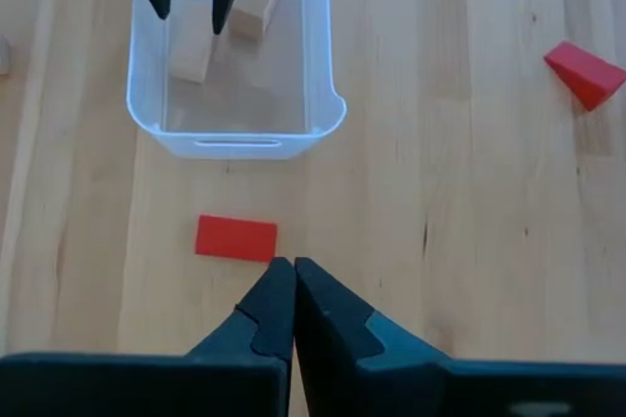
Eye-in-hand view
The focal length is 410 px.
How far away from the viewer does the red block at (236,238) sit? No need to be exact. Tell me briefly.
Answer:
Close to 31 cm.
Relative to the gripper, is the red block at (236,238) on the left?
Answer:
Yep
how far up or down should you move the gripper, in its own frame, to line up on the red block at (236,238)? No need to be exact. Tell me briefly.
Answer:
You'd move 7 cm down.
